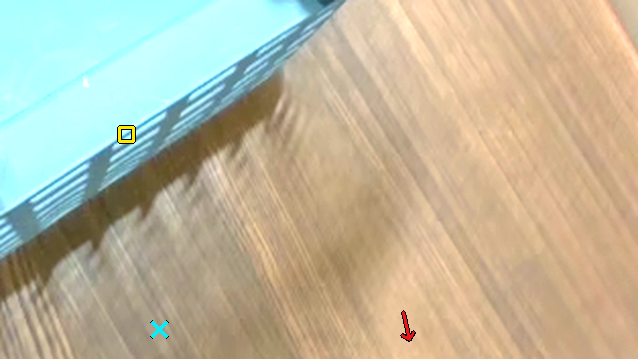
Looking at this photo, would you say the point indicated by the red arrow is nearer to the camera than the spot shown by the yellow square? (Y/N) N
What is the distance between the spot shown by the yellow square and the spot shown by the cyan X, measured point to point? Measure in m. 0.274m
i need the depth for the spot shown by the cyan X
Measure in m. 0.397m
